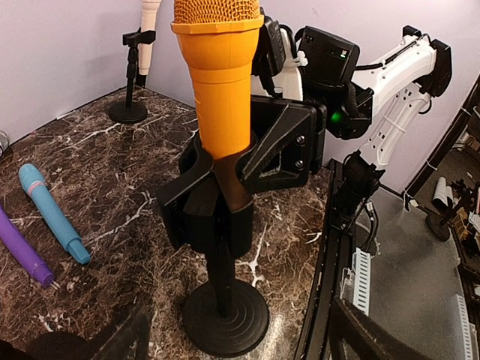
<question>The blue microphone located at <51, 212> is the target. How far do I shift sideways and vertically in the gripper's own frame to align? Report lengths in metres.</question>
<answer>left 0.292 metres, down 0.094 metres</answer>
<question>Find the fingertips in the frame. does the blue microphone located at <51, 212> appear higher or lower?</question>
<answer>higher</answer>
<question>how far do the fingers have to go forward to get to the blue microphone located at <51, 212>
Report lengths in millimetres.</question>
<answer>222 millimetres</answer>
